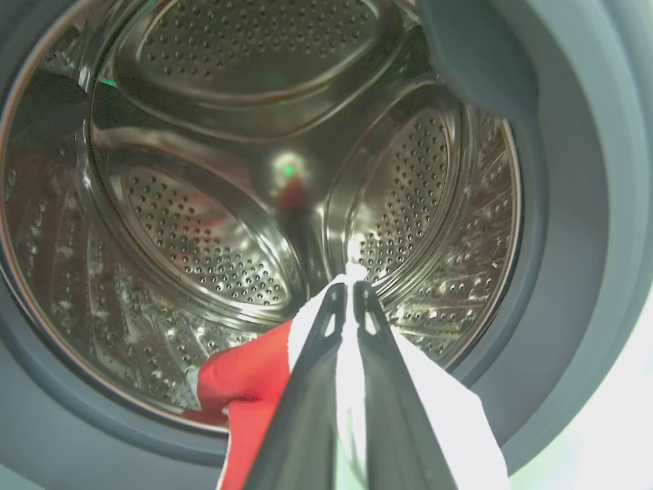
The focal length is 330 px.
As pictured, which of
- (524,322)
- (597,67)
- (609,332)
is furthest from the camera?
(524,322)

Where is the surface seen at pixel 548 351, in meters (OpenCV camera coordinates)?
(0.114, 0.055, 0.162)

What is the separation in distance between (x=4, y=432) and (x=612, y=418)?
1.008ft

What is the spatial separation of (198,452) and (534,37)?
28.5 centimetres

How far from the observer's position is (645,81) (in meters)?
0.086

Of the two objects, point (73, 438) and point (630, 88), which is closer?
point (630, 88)

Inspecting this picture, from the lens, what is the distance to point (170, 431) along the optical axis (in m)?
0.227

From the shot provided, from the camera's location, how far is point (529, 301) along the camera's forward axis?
0.177 meters

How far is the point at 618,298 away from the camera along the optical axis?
0.124m

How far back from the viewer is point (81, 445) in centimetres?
19.4

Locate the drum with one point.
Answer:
(207, 238)

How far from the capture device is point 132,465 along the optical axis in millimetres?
204

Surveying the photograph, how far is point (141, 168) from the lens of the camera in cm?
37.8

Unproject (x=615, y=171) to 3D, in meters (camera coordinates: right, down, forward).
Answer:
(0.099, -0.025, 0.104)

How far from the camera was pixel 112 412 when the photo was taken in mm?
221

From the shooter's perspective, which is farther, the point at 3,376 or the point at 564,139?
the point at 3,376

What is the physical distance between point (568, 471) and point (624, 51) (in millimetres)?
215

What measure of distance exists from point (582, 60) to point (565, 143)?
0.037 m
